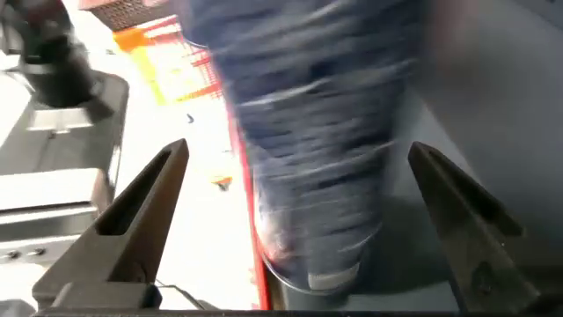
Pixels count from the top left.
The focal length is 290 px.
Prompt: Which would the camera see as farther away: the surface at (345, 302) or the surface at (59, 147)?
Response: The surface at (59, 147)

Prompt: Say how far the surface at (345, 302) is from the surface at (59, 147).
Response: Roughly 41.4 centimetres

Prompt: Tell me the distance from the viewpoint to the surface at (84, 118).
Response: Roughly 41.2 centimetres

